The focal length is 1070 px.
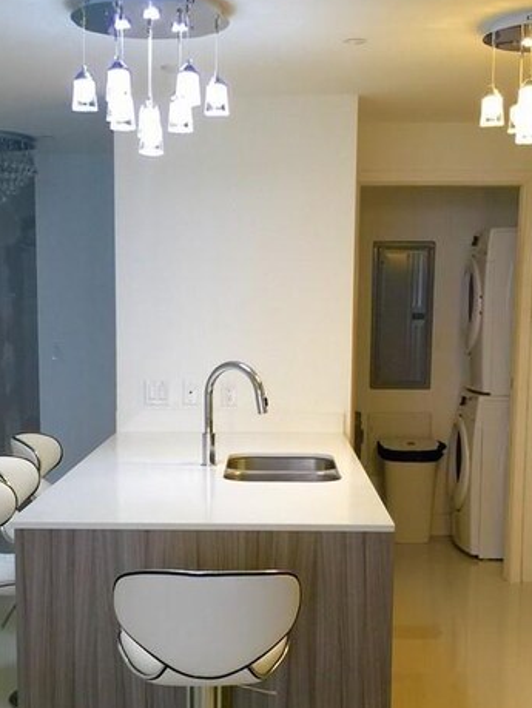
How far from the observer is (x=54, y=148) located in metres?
6.79

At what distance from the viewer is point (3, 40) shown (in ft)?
12.2

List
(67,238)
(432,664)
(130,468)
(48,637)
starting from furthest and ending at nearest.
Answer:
(67,238) > (432,664) > (130,468) > (48,637)

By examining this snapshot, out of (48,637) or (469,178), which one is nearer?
(48,637)

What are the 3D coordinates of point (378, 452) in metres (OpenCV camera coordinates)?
(0.72, 0.63, 6.80)

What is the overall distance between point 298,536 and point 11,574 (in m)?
1.01

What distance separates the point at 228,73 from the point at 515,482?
2769 mm

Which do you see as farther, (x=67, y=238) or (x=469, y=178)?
(x=67, y=238)

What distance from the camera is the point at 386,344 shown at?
705 centimetres

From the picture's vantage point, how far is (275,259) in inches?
185

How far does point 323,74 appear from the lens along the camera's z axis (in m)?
4.22

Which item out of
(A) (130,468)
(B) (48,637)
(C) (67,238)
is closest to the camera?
(B) (48,637)

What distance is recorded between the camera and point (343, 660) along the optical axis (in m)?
2.98

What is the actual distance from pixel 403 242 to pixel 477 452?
1.57 meters

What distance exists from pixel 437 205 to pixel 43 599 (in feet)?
15.5

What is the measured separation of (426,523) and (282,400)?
94.5 inches

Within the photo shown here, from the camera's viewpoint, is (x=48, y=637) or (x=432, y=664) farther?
(x=432, y=664)

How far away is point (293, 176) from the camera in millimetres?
4687

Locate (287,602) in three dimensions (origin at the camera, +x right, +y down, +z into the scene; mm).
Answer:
(52, 593, 2518)

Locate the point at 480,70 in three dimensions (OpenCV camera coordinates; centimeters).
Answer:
(80, -105, 415)

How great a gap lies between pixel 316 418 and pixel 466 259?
2.68 metres

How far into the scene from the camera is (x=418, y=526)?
6.74m

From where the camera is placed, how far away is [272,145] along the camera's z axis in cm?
469
